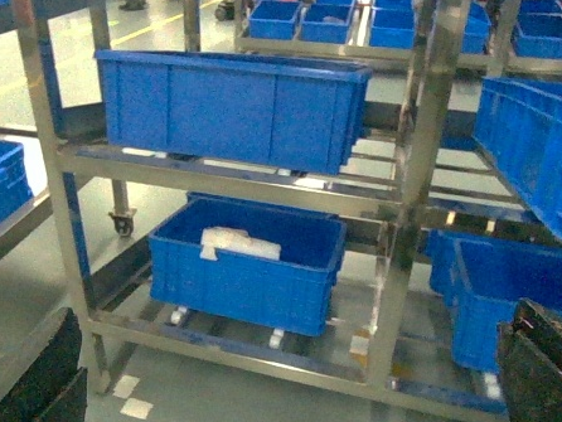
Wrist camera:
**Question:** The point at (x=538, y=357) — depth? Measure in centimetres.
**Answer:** 9.0 centimetres

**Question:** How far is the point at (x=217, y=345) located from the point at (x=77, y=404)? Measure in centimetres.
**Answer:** 104.5 centimetres

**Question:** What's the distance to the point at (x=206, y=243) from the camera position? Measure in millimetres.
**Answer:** 1130 millimetres

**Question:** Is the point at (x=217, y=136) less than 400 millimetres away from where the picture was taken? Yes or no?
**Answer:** no

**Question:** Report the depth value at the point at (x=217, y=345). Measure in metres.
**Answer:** 1.103 metres

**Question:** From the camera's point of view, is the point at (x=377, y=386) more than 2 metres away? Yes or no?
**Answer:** no

